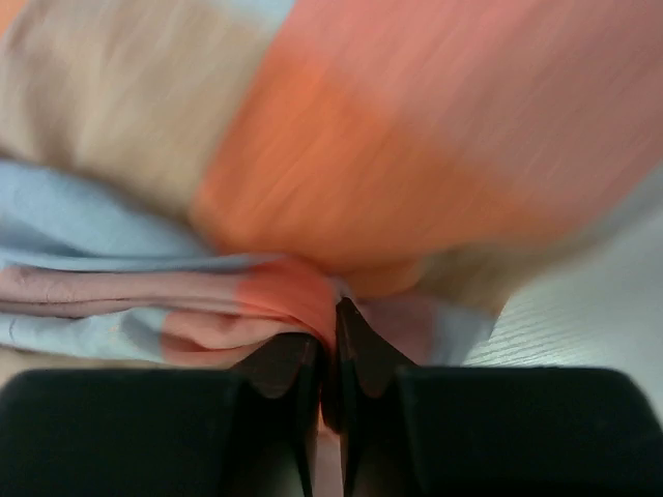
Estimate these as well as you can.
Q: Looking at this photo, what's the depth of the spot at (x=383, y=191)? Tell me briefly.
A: It's about 15.3 centimetres away.
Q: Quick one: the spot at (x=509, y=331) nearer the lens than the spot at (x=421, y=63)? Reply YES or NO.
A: NO
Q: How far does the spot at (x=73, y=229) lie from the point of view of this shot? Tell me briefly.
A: Its depth is about 16.1 centimetres.
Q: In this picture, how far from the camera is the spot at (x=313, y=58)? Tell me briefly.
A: 14.7 centimetres from the camera.
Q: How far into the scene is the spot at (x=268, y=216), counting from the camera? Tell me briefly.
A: Estimated at 16.0 centimetres.
